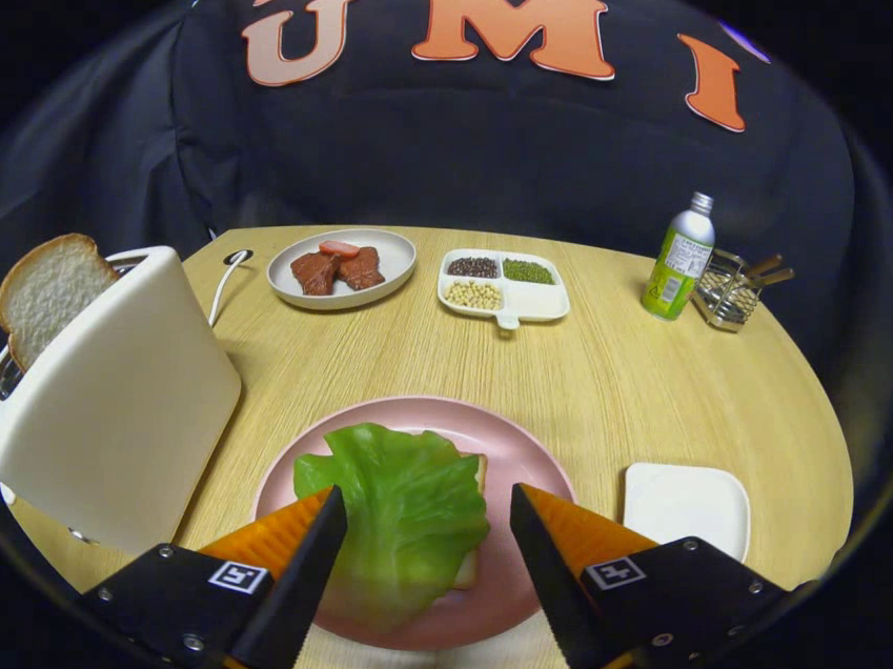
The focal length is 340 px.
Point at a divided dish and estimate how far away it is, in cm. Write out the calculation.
Pixel: (504, 286)
Edge pixels: (436, 283), (568, 296)
Size in the image = √((568 - 436)² + (296 - 283)²) = 133 px
Real size ≈ 16.7 cm
Depth = focal length × real size / size in the image = 340 × 16.7 / 133 = 42.7 cm
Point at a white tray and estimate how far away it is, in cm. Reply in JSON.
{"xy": [686, 502], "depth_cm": 19.0}
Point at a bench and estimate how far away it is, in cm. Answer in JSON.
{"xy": [588, 381], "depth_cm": 30.9}
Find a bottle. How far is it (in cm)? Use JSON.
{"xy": [678, 261], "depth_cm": 33.0}
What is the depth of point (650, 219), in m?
0.54
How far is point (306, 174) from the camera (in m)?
0.65
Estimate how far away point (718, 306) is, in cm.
36.3
